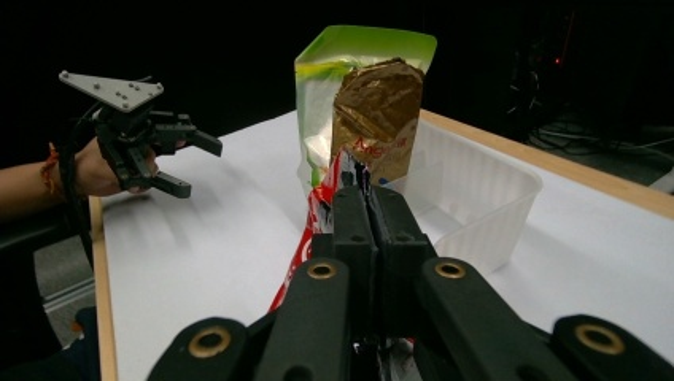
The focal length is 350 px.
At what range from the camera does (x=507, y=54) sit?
57.72 inches

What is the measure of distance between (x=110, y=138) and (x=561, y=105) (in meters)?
2.194

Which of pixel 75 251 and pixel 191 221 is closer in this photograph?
pixel 191 221

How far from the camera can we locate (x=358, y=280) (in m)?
0.079

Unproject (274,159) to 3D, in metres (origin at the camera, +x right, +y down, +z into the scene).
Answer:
(-0.098, -0.049, 0.548)

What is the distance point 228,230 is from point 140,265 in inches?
3.95

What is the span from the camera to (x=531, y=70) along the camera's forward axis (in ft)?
5.510

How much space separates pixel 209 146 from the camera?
45.7 cm

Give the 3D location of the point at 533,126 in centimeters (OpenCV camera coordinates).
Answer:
(103.5, -33.8, 180.7)

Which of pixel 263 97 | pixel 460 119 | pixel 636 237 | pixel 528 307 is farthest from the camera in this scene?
pixel 460 119

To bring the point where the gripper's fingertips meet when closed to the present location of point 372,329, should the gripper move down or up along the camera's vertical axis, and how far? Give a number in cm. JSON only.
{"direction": "down", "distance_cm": 2.7}

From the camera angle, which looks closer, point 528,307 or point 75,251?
point 528,307

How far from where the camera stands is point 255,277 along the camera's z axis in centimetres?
35.2

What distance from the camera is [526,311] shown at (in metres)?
0.284

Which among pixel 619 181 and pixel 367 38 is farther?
pixel 619 181

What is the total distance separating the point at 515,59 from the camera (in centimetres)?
149.9

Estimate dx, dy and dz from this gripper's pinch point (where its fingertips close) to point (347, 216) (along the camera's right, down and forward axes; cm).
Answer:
(-0.6, 0.0, -2.2)

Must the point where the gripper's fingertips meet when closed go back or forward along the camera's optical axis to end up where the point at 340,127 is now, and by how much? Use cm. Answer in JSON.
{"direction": "forward", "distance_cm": 20.4}

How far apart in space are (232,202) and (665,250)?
47.0cm

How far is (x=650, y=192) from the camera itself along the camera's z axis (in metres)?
0.410

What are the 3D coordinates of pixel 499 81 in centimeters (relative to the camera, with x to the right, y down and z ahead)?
(73.5, -48.9, 154.6)

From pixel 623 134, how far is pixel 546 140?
0.326 metres

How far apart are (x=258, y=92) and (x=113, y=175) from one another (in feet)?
3.321

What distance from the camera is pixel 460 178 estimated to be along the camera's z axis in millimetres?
361

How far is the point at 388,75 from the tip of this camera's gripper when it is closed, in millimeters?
212

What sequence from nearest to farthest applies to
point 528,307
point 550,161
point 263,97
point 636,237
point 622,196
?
point 528,307
point 636,237
point 622,196
point 550,161
point 263,97

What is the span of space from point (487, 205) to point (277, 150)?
1.147 ft
